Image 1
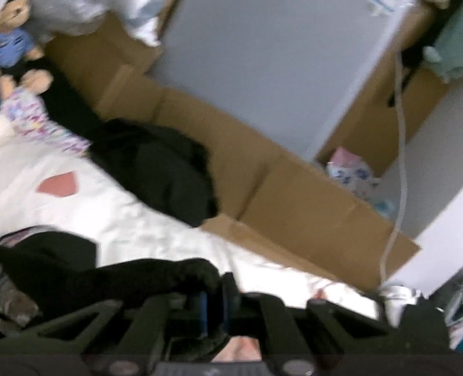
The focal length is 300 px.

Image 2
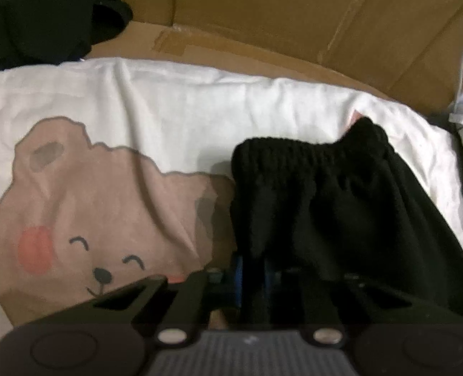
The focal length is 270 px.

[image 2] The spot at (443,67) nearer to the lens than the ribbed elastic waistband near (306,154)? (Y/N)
N

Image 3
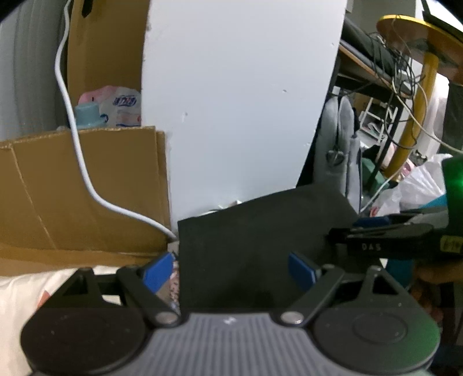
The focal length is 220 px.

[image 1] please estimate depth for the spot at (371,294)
About 0.717 meters.

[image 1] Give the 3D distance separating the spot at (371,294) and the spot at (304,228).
I'd say 0.287 meters.

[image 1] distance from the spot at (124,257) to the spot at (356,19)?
Approximately 0.639 meters.

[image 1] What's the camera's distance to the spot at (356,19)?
Somewhere near 0.504 meters.

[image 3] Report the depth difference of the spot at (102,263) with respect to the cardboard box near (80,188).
0.066 meters farther.

